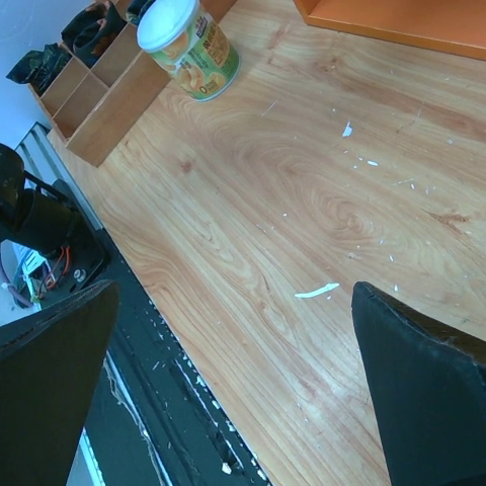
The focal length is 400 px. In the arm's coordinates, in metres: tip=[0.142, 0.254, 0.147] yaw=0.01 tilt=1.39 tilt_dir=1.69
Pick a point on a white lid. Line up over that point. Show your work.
White lid: at (166, 19)
Going straight down, the gripper lands at: (349, 357)
Offset right in the picture ≈ -0.111 m
Offset up in the picture ≈ 0.314 m
Picture right, in the arm's axes = (cos(yaw), sin(yaw)) = (cos(0.01), sin(0.01)) = (1.000, 0.010)
Picture up, in the arm's axes = (-sin(yaw), cos(yaw)) = (-0.010, 1.000)
Move = offset right · picture right + offset up · picture up = -0.111 · (1.000, 0.010) + 0.314 · (-0.010, 1.000) = (-0.114, 0.313) m
Target = tip + move = (0.142, 0.254) + (-0.114, 0.313) = (0.028, 0.567) m
Length of the move = √((-0.114)² + 0.313²) = 0.333 m
Lined up before the move (within 0.02 m)? 0.333 ≥ 0.02, so no
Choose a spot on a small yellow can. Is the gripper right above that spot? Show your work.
Small yellow can: at (179, 34)
Going straight down, the gripper lands at: (349, 357)
Offset right in the picture ≈ -0.101 m
Offset up in the picture ≈ 0.296 m
Picture right, in the arm's axes = (cos(yaw), sin(yaw)) = (cos(0.01), sin(0.01)) = (1.000, 0.010)
Picture up, in the arm's axes = (-sin(yaw), cos(yaw)) = (-0.010, 1.000)
Move = offset right · picture right + offset up · picture up = -0.101 · (1.000, 0.010) + 0.296 · (-0.010, 1.000) = (-0.104, 0.295) m
Target = tip + move = (0.142, 0.254) + (-0.104, 0.295) = (0.038, 0.549) m
Length of the move = √((-0.104)² + 0.295²) = 0.313 m
Lined up (within 0.02 m)? 0.313 ≥ 0.02, so no
